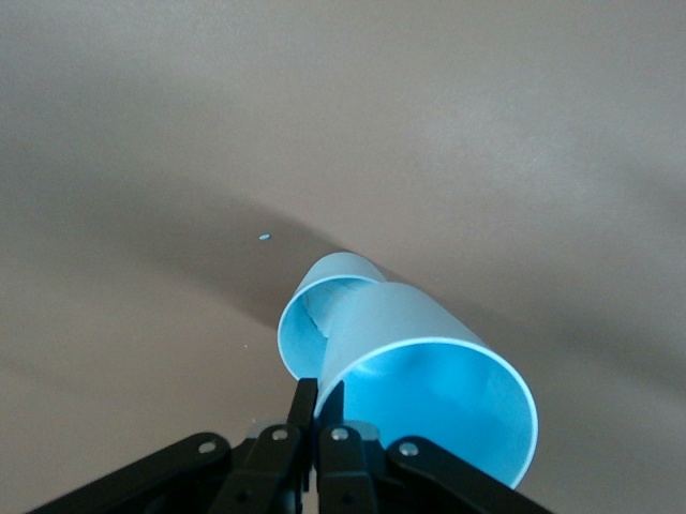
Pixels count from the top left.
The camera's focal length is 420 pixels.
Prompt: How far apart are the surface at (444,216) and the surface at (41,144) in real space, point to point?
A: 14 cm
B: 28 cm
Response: B

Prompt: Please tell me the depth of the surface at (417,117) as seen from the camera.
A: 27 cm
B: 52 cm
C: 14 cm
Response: A

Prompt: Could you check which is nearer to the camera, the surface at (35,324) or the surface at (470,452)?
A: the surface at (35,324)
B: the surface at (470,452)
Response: B

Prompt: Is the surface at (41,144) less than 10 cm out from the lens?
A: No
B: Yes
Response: A

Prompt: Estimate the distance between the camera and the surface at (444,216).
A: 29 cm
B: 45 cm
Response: A

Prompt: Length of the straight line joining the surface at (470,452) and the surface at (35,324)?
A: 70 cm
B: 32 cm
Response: B

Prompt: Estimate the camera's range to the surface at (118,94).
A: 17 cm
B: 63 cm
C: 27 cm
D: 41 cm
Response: C

